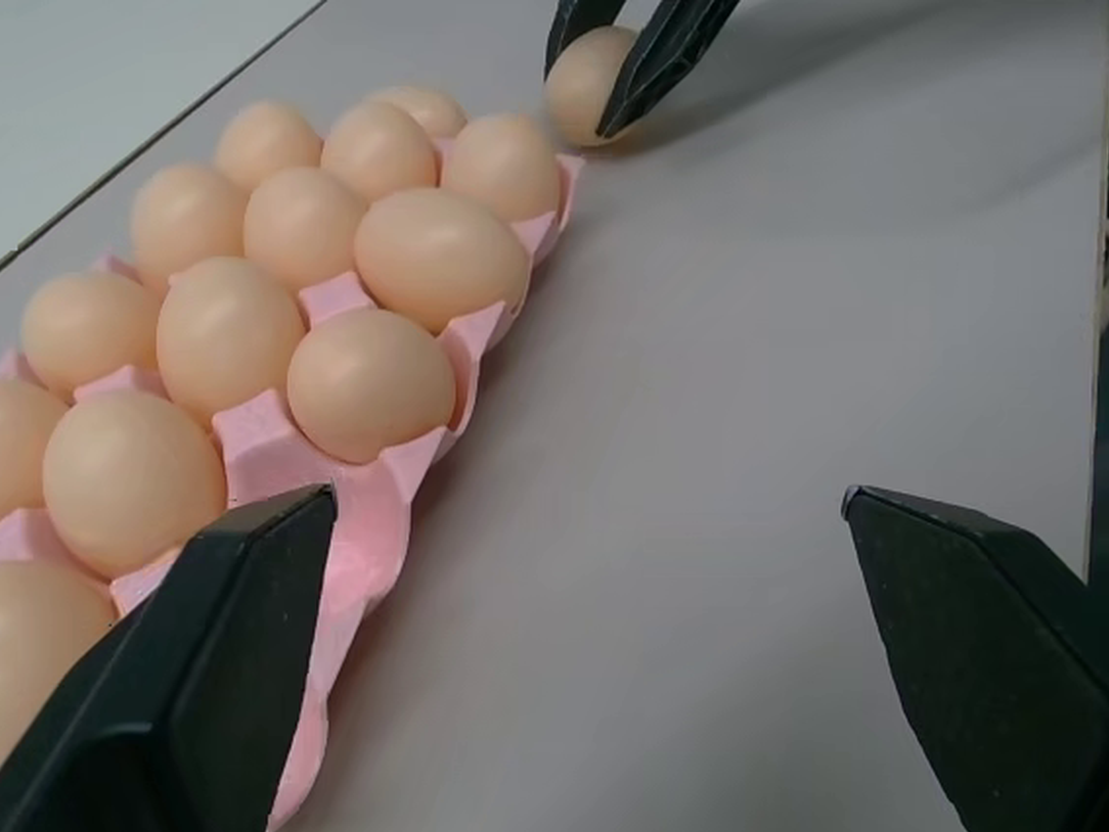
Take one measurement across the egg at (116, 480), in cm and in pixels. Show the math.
True span ≈ 3.7 cm
Opposite edges: (51, 520), (202, 429)
Span in the image = √((202 − 51)² + (520 − 429)²) = 176 px
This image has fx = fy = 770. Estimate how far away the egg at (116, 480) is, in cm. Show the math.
Depth = focal length × true span ÷ span in the image = 770 × 3.7 ÷ 176 = 16.2 cm
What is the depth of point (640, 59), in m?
0.256
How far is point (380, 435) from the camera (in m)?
0.177
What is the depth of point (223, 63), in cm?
37.5
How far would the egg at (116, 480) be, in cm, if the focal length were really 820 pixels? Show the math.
Depth = focal length × true span ÷ span in the image = 820 × 3.7 ÷ 176 = 17.2 cm
